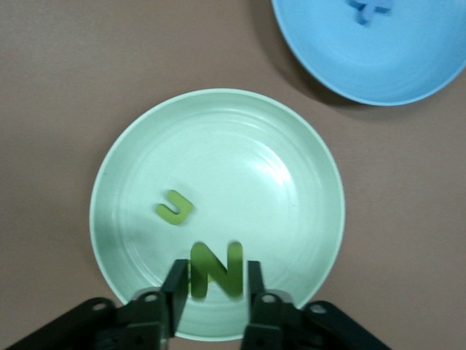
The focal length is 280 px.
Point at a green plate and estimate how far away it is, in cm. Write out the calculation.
Position in the image: (227, 154)
Endpoints: (102, 270), (330, 153)
Size in the image = √((330 − 102)² + (270 − 153)²) = 256 px
Actual size ≈ 19.7 cm
Depth = focal length × actual size / size in the image = 280 × 19.7 / 256 = 21.5 cm
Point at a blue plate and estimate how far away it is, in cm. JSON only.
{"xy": [381, 57], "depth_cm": 24.9}
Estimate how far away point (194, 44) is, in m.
0.230
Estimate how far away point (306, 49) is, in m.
0.233
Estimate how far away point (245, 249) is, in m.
0.243
